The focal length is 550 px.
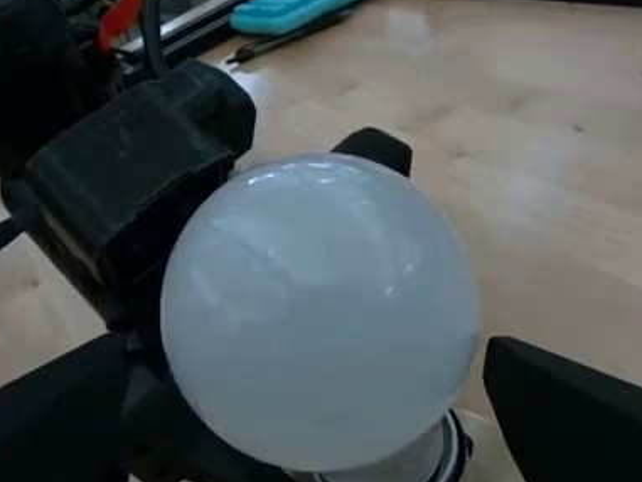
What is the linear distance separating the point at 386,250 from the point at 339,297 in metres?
0.011

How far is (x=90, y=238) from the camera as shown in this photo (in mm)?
132

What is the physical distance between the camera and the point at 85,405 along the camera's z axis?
79 mm

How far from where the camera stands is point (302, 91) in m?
0.493

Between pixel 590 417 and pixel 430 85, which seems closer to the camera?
pixel 590 417

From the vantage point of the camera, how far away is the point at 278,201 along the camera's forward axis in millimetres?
94

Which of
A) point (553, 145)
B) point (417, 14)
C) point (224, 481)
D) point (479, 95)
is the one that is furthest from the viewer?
point (417, 14)

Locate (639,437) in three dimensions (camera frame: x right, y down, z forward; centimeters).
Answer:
(3.9, 2.4, 7.1)

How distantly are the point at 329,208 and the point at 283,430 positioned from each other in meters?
0.038

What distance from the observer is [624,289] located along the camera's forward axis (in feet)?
0.852

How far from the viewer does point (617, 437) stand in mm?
75

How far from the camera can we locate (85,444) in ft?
0.261

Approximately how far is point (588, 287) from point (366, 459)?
204mm

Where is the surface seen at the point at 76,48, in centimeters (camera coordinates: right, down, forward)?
(-8.4, -6.7, 18.3)

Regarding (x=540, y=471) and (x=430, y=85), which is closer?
(x=540, y=471)

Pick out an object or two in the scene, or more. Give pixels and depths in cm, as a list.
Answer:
- white lightbulb [314,310]: 8.7 cm

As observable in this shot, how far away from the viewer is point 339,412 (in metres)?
0.090

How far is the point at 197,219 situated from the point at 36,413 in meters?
0.044
